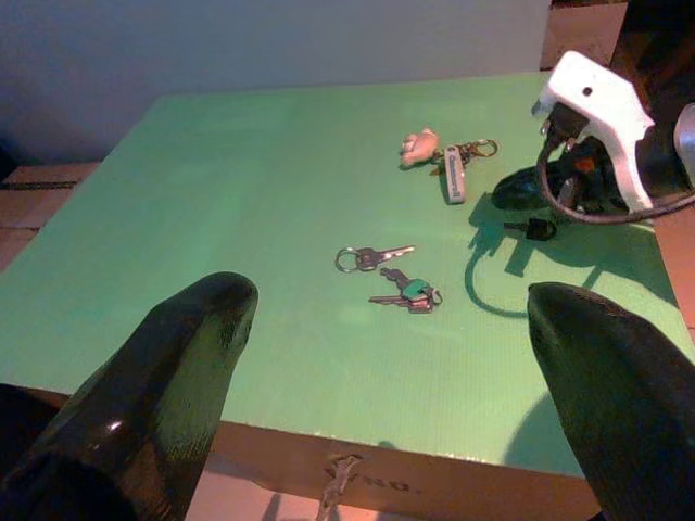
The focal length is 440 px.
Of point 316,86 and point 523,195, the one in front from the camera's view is point 523,195.
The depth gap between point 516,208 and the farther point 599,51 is 56.0 cm.
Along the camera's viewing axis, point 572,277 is 34.8 cm out.
